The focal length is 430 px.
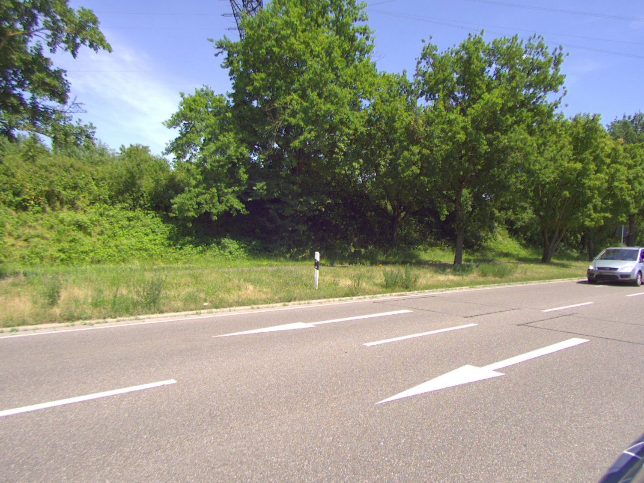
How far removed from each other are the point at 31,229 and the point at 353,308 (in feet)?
48.8

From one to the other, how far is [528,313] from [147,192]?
19033 millimetres

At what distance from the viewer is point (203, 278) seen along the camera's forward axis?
1173 cm

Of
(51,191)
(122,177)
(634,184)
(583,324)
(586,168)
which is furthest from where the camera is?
(634,184)

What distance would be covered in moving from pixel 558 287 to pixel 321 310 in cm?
1084

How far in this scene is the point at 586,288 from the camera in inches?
626

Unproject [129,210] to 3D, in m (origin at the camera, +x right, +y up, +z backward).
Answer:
(-10.01, 1.56, -21.55)

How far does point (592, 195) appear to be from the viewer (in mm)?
25413

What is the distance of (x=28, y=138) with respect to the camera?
8.76 metres

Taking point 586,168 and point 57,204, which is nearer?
point 57,204

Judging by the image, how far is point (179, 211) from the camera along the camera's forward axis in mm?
19358

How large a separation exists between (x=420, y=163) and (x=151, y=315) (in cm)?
1481

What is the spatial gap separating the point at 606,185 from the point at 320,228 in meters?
18.1

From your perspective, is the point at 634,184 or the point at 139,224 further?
the point at 634,184

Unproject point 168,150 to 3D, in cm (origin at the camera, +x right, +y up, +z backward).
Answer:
(-792, 454, -2153)

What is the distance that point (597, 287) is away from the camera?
15994 millimetres

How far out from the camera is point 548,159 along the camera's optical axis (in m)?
21.1

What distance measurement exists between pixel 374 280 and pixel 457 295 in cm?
300

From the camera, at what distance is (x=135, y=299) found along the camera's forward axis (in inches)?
333

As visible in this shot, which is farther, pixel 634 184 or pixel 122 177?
pixel 634 184

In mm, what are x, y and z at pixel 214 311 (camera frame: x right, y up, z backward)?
(-2378, -1479, -9251)

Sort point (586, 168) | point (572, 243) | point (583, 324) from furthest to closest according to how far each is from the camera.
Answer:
point (572, 243)
point (586, 168)
point (583, 324)

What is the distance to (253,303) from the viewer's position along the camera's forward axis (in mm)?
10094
